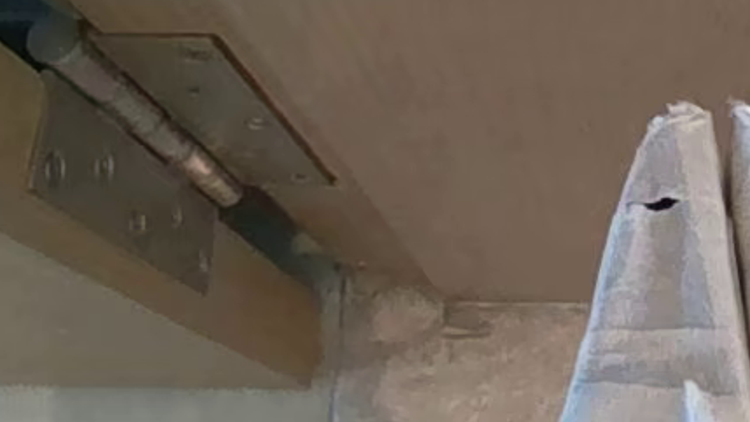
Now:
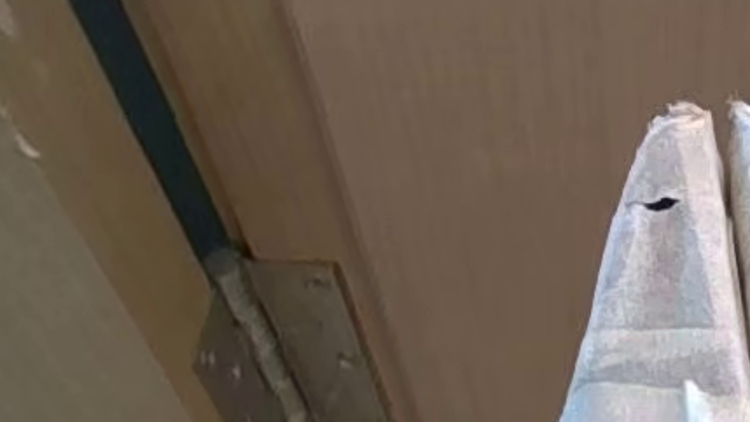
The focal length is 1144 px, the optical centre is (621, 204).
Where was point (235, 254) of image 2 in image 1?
[71, 30]
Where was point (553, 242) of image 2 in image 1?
[512, 27]
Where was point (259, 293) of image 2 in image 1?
[120, 65]
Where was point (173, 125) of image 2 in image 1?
out of view
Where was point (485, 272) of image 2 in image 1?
[419, 57]
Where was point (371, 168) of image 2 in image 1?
out of view
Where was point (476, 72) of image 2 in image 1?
out of view
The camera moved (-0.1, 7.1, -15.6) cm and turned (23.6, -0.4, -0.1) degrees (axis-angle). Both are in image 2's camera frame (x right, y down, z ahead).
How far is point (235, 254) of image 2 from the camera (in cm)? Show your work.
Same point in image 1: (71, 30)
Lens distortion: small
With the camera's turn undone = (71, 30) rotated by (-23.6, 0.4, 0.1) degrees = (68, 508)
Disparity in y = 508 - 254 = 254 px
Pixels from centre = 508 - 204 = 304 px
Depth = (focal length * move down - pixels from centre * move ahead) / disparity = (1144 * 7.1 - 304 * (-15.6)) / 254 = (8122.4 - (-4742.4)) / 254 = 12864.8 / 254 = 50.6 cm
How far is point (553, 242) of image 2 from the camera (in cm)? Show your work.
Same point in image 1: (512, 27)
Lens distortion: small
With the camera's turn undone = (512, 27) rotated by (-23.6, 0.4, 0.1) degrees = (518, 506)
Disparity in y = 506 - 242 = 264 px
Pixels from centre = 506 - 204 = 302 px
Depth = (focal length * move down - pixels from centre * move ahead) / disparity = (1144 * 7.1 - 302 * (-15.6)) / 264 = (8122.4 - (-4711.2)) / 264 = 12833.6 / 264 = 48.6 cm
